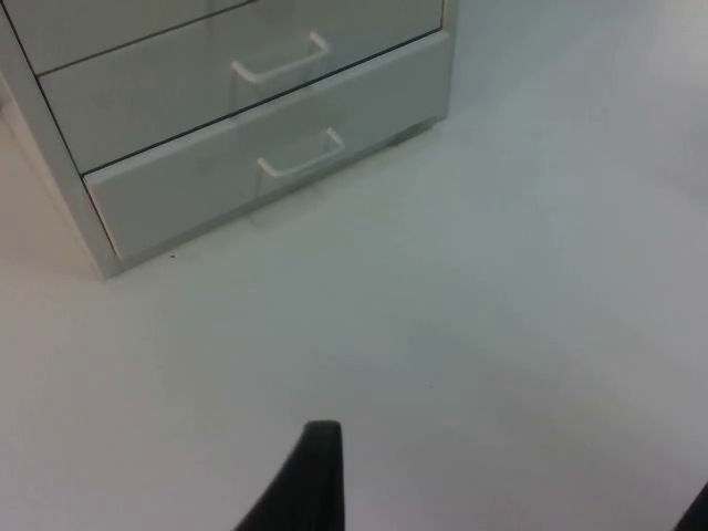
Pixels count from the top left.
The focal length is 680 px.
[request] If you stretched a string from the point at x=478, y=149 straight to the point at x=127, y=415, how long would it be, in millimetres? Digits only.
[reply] 376
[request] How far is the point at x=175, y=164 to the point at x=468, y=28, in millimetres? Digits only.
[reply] 423
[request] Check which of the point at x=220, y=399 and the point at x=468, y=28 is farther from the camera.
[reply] point at x=468, y=28
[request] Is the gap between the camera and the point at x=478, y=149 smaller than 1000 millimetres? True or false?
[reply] true
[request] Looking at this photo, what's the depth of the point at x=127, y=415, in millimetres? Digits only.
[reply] 451
